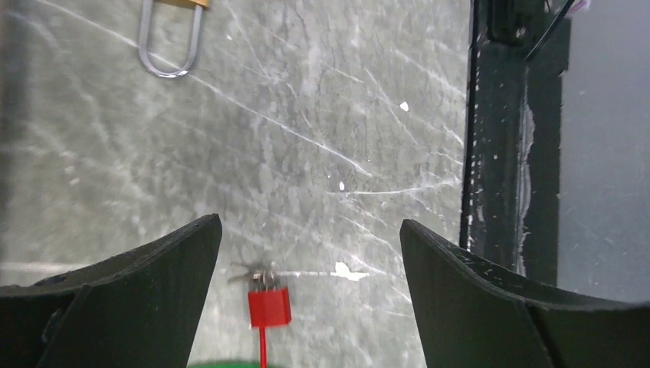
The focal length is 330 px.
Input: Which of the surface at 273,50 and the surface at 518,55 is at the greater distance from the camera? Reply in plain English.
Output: The surface at 518,55 is farther.
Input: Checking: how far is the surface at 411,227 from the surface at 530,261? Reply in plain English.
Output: Just about 0.308 meters.
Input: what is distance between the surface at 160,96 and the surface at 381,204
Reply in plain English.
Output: Straight line: 0.226 meters.
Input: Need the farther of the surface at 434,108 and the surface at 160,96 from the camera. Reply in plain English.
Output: I'd go with the surface at 434,108.
